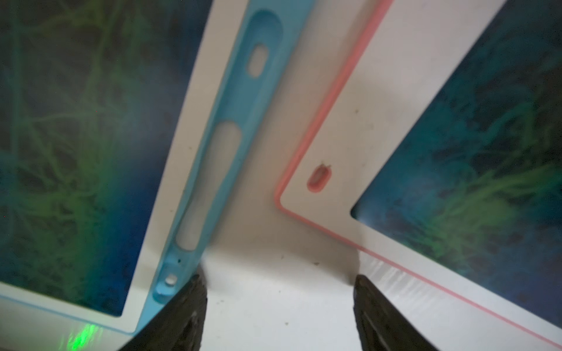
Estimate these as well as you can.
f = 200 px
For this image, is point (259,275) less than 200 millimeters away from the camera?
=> Yes.
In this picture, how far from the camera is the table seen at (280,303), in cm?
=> About 10.4 centimeters.
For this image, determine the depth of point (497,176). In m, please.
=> Looks like 0.075 meters.
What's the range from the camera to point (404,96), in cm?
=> Roughly 6.5 centimeters from the viewpoint.
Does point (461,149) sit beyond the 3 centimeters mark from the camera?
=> Yes.
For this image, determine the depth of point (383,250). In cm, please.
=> 8.9 centimeters or so.
